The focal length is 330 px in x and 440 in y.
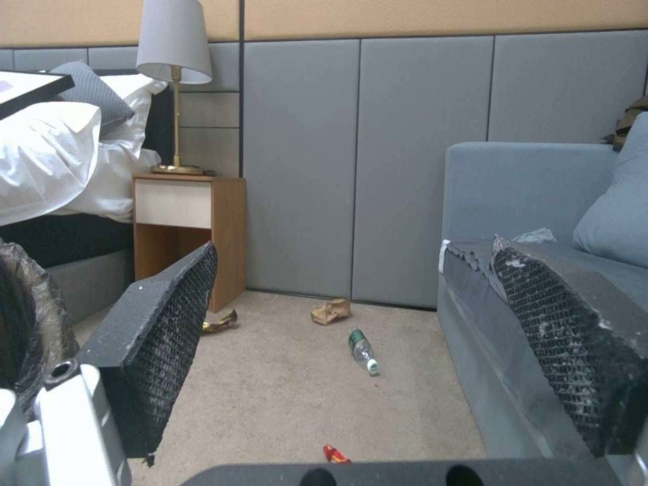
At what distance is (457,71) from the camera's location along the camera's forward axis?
116.8cm

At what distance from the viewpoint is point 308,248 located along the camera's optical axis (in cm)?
150.3

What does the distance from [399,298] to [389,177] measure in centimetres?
43.0

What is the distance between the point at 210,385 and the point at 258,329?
342 millimetres

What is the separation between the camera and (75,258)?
3.653 feet

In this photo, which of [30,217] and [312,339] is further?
[312,339]

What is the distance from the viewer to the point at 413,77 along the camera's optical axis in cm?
120.8

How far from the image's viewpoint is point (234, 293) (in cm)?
152.4

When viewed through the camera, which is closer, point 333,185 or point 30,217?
point 30,217

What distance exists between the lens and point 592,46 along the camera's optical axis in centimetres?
105.4

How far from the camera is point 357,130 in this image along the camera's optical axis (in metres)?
1.31

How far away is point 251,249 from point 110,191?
23.68 inches

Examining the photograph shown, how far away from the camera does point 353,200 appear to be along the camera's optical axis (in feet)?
4.57

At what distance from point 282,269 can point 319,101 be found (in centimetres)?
60.4

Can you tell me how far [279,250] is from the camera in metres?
1.54

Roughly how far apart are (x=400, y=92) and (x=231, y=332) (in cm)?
93.2

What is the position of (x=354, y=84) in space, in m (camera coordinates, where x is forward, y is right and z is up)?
(1.272, 0.113, 0.464)

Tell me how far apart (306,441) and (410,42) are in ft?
3.44

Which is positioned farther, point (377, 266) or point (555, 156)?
point (377, 266)

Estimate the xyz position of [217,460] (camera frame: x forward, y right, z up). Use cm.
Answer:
(71.0, -23.7, -35.5)

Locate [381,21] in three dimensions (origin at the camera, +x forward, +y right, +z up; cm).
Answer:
(118.4, 20.2, 60.7)
